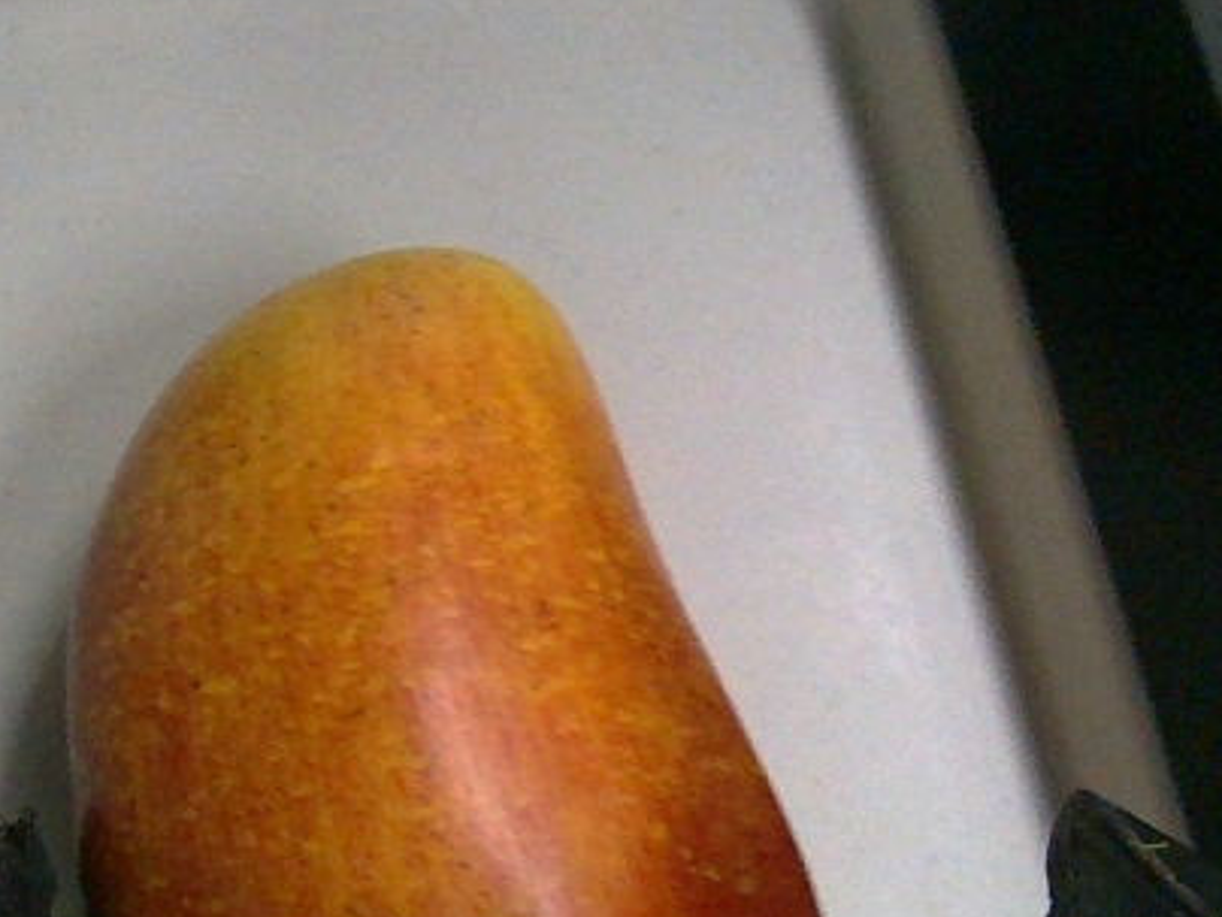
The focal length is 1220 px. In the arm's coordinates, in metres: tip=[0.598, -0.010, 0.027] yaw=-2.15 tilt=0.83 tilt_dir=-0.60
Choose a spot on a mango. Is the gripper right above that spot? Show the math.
Mango: at (437, 842)
Where the gripper would land: (541, 869)
Error right in the picture: about -0.009 m
Error up in the picture: about 0.001 m
Picture right, in the arm's axes = (cos(yaw), sin(yaw)) = (cos(-2.15), sin(-2.15)) = (-0.547, -0.837)
Picture up, in the arm's axes = (-sin(yaw), cos(yaw)) = (0.837, -0.547)
Move = error right * picture right + error up * picture up = -0.009 * (-0.547, -0.837) + 0.001 * (0.837, -0.547) = (0.006, 0.007) m
New position = tip + move = (0.598, -0.010) + (0.006, 0.007) = (0.604, -0.003) m
Length of the move = sqrt(0.006^2 + 0.007^2) = 0.009 m
Lined up (within 0.02 m)? 0.009 < 0.02, so yes
